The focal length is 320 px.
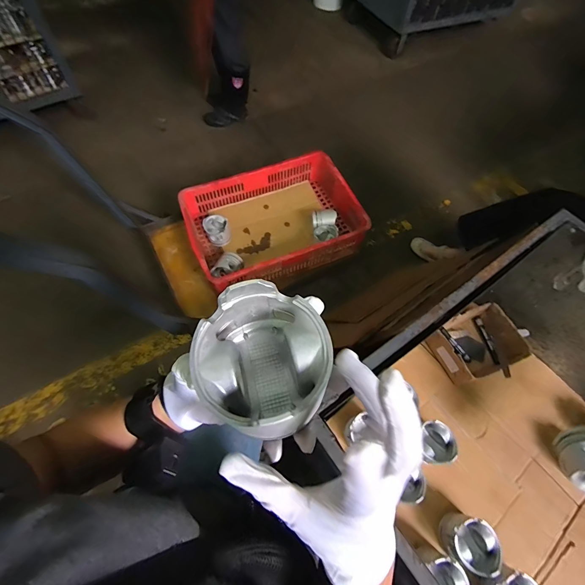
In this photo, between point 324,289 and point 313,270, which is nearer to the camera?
point 313,270

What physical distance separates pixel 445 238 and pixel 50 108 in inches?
82.18

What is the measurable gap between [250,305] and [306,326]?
1.91 inches

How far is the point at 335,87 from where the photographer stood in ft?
7.111

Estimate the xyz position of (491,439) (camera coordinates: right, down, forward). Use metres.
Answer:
(0.506, 0.375, 0.803)

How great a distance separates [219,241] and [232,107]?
1002mm

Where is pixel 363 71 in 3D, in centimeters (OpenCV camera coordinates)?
(48.7, -152.0, 217.2)

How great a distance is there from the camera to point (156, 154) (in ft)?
6.012

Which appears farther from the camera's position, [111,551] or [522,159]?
[522,159]

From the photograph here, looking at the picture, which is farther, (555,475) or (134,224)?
(134,224)

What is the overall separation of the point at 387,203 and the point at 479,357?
147.7cm

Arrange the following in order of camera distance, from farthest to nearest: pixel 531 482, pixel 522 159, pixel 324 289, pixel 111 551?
pixel 522 159 > pixel 324 289 > pixel 531 482 > pixel 111 551

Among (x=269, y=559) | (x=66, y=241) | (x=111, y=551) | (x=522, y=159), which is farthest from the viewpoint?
(x=522, y=159)

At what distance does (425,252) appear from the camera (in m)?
1.369

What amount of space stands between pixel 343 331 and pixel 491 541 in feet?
1.839

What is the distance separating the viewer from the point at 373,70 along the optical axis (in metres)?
2.239

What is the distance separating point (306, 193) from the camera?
4.361 ft

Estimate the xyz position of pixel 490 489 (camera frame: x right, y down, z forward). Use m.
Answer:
(0.473, 0.472, 0.756)

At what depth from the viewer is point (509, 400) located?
0.861 metres

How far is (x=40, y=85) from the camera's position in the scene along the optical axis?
157.8cm

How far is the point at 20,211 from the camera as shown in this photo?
156.1 centimetres

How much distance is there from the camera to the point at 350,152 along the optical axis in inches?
81.01

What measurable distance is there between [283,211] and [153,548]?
1203 millimetres
